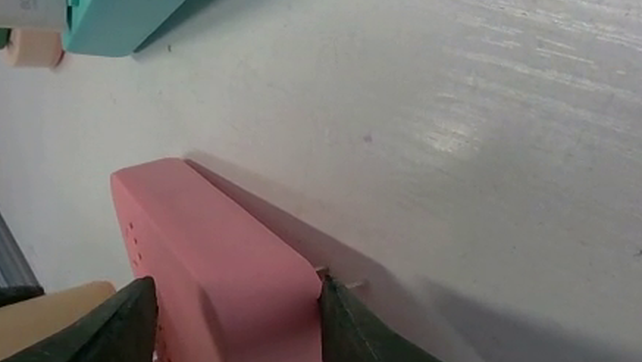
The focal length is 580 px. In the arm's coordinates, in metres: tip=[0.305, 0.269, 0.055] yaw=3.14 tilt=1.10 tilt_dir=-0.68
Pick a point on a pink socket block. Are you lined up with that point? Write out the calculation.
Pink socket block: pixel (237, 292)
Spot straight below the gripper: (252, 287)
Gap right in the image ≈ -0.003 m
Gap up in the image ≈ -0.001 m
Image right, in the arm's axes = (cos(yaw), sin(yaw)) = (cos(3.14), sin(3.14)) = (-1.000, 0.002)
Image up, in the arm's axes = (-sin(yaw), cos(yaw)) = (-0.002, -1.000)
Move = gap right × image right + gap up × image up = -0.003 × (-1.000, 0.002) + (-0.001) × (-0.002, -1.000) = (0.003, 0.001) m
Goal = tip + move = (0.305, 0.269) + (0.003, 0.001) = (0.308, 0.270) m
Distance to move = √(0.003² + 0.001²) = 0.003 m
Lined up (within 0.02 m)? 0.003 < 0.02, so yes
